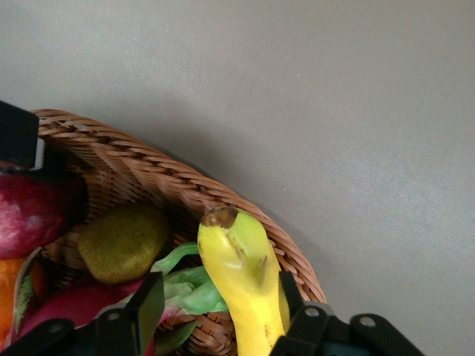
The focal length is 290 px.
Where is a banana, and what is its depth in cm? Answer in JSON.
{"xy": [236, 252], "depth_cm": 14.1}
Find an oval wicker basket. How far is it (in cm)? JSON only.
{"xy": [122, 170], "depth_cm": 23.8}
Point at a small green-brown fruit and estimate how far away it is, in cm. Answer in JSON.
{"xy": [119, 246], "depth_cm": 20.3}
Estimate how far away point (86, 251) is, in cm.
20.3
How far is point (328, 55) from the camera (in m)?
0.238
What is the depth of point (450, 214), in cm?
23.3
